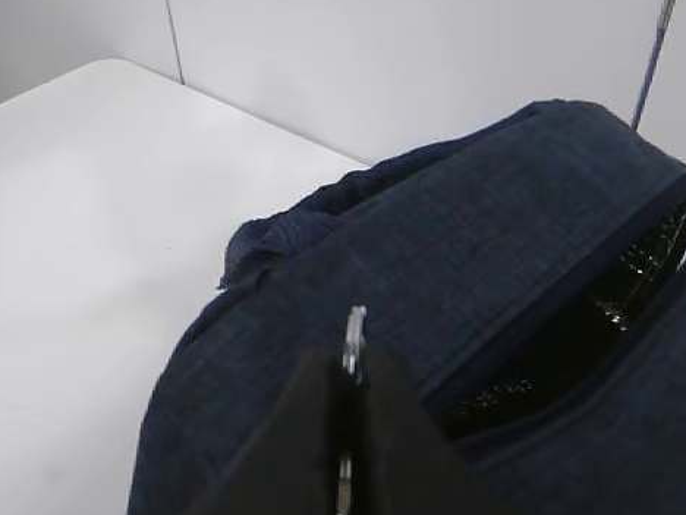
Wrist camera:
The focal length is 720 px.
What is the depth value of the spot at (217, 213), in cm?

54.0 cm

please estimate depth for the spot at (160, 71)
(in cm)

68.3 cm

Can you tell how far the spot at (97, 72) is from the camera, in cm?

71.2 cm

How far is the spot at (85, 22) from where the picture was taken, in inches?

27.8 in

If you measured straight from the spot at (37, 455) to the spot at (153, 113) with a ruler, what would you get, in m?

0.349 m

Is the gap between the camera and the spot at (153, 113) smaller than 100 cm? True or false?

True

